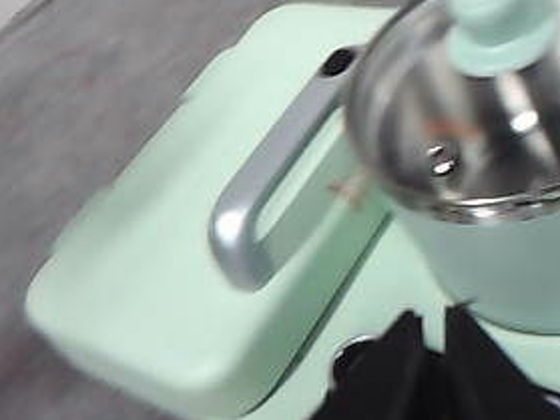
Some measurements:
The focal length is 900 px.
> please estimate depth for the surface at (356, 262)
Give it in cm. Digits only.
46.0
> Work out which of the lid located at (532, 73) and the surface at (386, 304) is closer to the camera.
lid located at (532, 73)
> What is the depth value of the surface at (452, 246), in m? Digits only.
0.359
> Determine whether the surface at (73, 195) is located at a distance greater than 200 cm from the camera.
No
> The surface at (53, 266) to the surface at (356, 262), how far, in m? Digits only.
0.171
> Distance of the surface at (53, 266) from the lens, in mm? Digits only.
523
